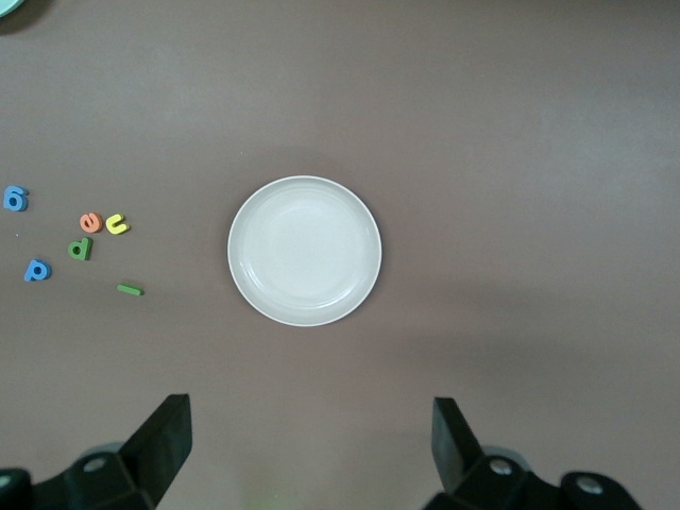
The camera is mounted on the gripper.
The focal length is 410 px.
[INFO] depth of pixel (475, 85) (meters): 0.516
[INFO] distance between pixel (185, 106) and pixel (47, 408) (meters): 0.489
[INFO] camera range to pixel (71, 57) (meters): 0.512
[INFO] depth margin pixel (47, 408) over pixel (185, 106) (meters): 0.085
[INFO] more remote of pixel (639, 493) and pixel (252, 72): pixel (639, 493)
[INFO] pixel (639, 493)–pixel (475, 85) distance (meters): 0.649
